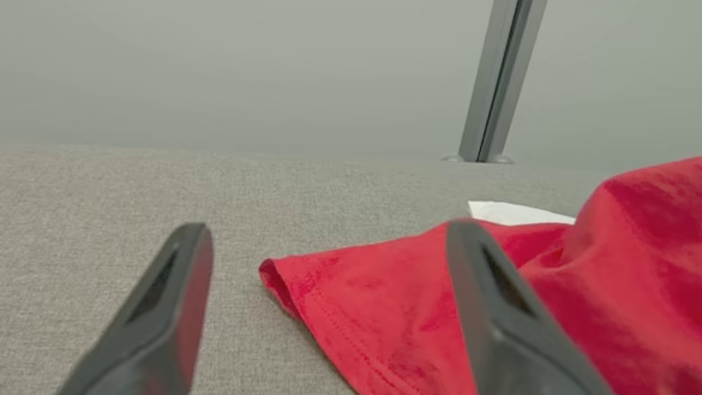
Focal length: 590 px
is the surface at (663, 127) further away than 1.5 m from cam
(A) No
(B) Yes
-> (A)
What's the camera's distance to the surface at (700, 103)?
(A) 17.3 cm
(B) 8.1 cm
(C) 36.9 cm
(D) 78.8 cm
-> (D)
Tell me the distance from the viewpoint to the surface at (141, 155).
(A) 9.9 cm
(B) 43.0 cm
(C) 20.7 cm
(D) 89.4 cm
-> (B)
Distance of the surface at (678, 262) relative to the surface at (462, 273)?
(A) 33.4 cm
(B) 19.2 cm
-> (B)
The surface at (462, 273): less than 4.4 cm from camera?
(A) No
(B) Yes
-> (A)
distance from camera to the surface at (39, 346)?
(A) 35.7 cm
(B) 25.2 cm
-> (B)
